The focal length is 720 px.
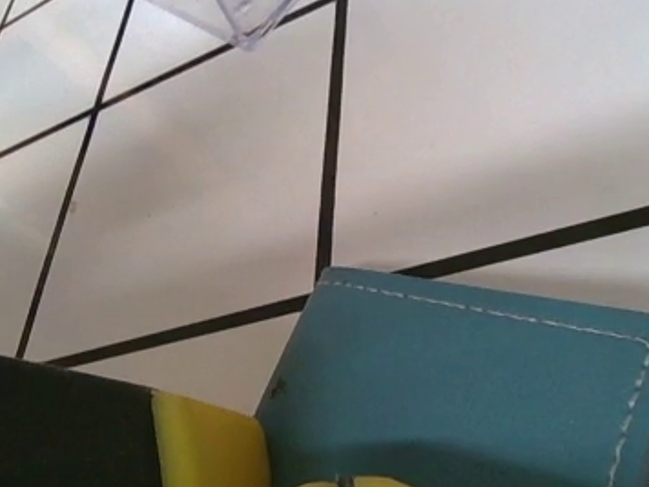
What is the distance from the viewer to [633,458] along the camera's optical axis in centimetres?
8.0

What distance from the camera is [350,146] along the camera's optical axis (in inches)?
6.35

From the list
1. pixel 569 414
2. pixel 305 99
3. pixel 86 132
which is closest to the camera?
pixel 569 414

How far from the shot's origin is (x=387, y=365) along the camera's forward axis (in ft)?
0.339

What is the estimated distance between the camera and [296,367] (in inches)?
4.53

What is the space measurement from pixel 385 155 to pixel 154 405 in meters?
0.083

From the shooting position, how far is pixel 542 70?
14.3 cm

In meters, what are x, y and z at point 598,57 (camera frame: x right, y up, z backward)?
(0.052, 0.035, -0.137)

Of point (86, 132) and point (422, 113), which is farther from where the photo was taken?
point (86, 132)

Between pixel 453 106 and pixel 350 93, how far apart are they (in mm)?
29

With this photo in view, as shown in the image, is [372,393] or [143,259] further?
[143,259]

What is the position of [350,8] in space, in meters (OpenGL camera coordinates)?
(0.007, 0.061, -0.188)

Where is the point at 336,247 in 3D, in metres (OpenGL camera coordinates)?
(0.002, -0.001, -0.148)

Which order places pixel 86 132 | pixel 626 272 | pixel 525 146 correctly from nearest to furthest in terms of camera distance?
1. pixel 626 272
2. pixel 525 146
3. pixel 86 132

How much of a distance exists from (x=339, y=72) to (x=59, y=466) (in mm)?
124

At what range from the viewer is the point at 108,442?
8.2cm

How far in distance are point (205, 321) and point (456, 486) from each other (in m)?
0.083

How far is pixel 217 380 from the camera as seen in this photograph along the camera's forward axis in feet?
0.482

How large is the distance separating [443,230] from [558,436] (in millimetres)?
58

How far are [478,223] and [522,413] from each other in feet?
0.168

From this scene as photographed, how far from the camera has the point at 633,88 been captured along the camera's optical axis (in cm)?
12.9

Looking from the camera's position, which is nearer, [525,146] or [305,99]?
[525,146]

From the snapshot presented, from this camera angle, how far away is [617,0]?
0.142m
